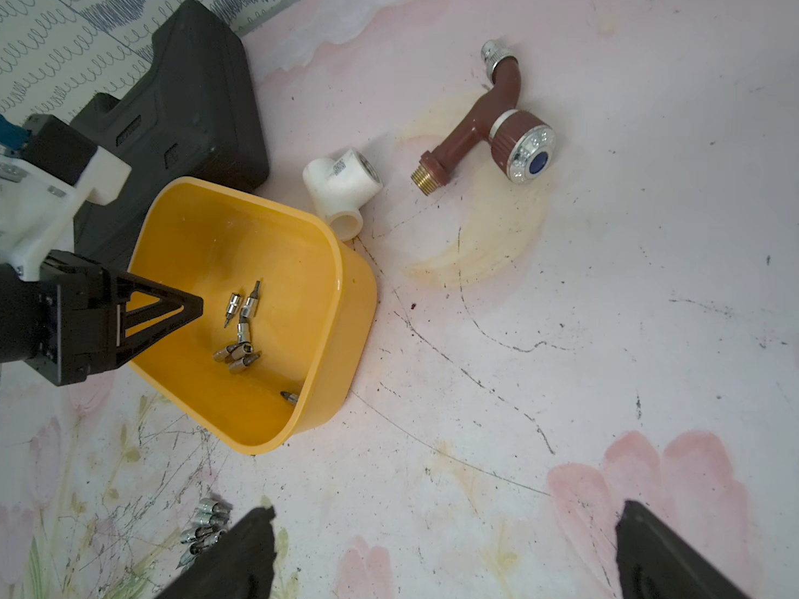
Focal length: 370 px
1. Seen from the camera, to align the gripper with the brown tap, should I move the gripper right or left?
Right.
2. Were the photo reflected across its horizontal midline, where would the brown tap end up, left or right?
Right.
